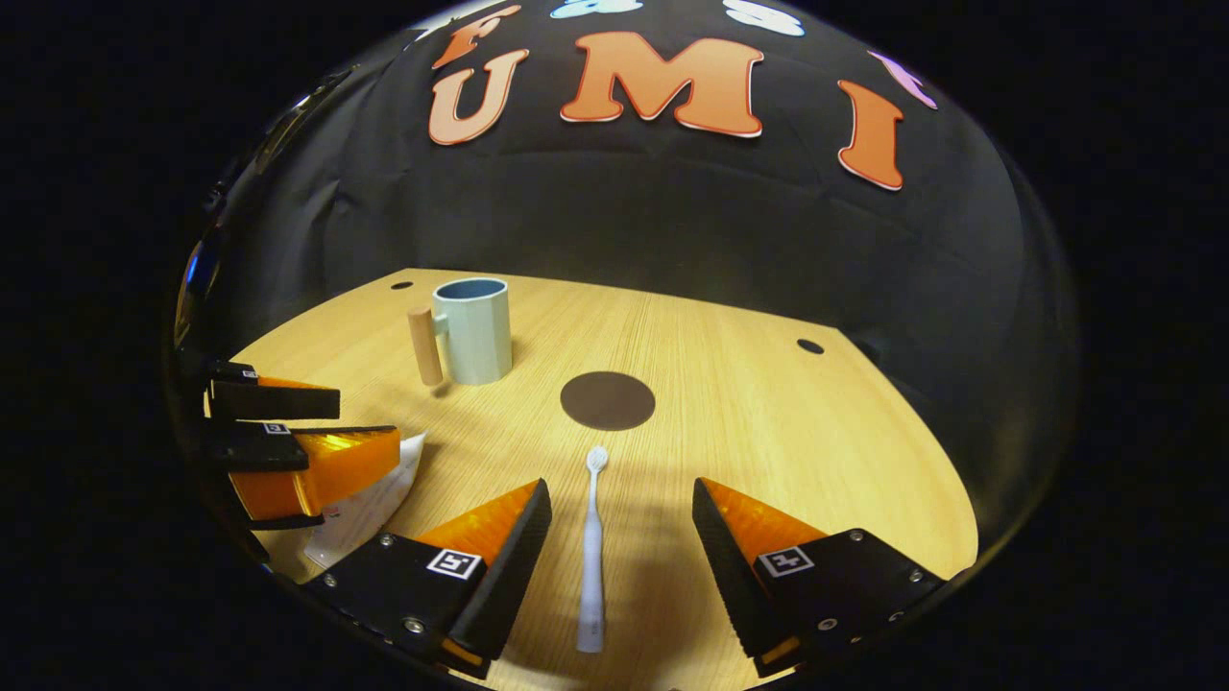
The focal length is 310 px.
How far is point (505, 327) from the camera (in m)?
0.256
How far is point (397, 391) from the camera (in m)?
0.235
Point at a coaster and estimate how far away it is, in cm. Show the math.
Position in the image: (607, 401)
Endpoints: (561, 401), (655, 401)
Apparent span = 655 − 561 = 94 px
True span ≈ 8.1 cm
Distance from the camera = focal length × true span ÷ apparent span = 310 × 8.1 ÷ 94 = 26.7 cm
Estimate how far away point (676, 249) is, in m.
0.496
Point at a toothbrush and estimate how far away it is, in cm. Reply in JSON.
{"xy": [592, 548], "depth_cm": 13.7}
